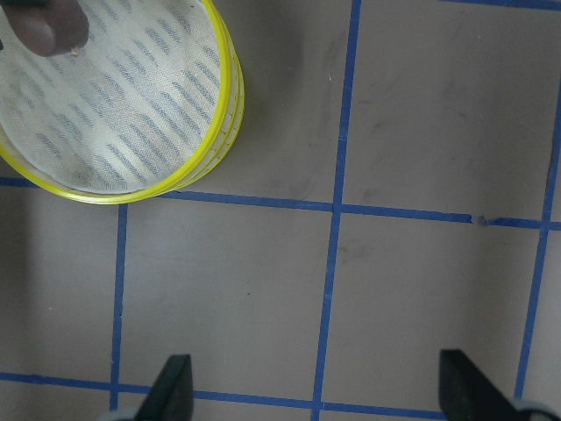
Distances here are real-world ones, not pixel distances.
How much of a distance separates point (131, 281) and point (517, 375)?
47.0cm

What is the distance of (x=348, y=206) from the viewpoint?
18.21 inches

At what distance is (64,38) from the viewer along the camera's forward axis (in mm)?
257

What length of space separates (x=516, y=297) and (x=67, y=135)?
1.667 ft

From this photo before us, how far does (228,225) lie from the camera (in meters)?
0.47

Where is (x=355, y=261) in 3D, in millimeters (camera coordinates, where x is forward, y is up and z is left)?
(469, -62, -80)

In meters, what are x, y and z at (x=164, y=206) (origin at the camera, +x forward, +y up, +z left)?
(0.466, 0.001, 0.140)

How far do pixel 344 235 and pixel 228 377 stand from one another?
22.0cm

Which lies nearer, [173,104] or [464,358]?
[464,358]

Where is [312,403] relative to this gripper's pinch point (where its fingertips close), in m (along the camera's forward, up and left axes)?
(0.327, -0.175, -0.021)

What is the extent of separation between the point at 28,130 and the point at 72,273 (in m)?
0.18

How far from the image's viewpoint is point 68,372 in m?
0.49

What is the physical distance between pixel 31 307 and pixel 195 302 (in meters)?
0.20

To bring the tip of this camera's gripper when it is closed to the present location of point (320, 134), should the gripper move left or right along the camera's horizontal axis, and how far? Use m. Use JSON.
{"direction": "right", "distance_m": 0.028}

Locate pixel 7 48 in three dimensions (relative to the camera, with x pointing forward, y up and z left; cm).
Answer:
(35.8, 14.2, 24.8)

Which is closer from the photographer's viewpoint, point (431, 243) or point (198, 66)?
point (198, 66)

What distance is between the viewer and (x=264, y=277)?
473 millimetres

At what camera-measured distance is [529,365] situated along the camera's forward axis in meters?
0.48

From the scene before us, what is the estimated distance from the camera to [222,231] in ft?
1.53

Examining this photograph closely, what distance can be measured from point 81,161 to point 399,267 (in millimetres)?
352

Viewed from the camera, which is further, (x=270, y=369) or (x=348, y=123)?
(x=270, y=369)

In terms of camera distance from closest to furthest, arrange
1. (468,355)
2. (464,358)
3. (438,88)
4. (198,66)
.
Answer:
1. (464,358)
2. (198,66)
3. (438,88)
4. (468,355)

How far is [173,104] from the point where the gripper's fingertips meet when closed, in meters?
0.28

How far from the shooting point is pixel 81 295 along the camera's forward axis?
18.83 inches

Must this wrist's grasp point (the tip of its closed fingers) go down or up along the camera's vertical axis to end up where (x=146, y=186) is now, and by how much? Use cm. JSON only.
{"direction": "up", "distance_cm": 8.0}

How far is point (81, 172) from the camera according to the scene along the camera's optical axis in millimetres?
375

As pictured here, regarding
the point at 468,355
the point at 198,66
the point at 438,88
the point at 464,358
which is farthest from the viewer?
the point at 468,355
